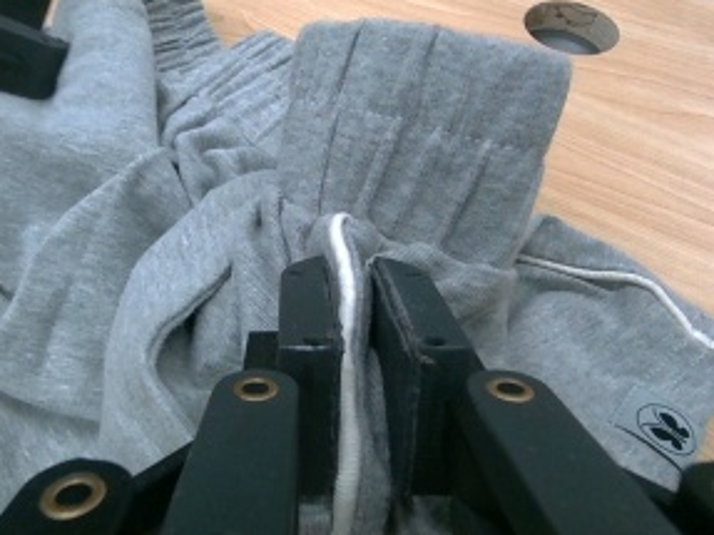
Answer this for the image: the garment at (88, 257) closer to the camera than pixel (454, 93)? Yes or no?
no
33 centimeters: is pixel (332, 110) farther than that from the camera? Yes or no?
no
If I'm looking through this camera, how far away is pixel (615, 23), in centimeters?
30.9 centimeters from the camera.
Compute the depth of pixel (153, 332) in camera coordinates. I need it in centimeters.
I'd estimate 12.8 centimeters.
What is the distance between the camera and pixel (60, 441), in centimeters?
It's about 15.1 centimeters away.
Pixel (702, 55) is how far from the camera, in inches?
Roughly 11.7 inches from the viewpoint.
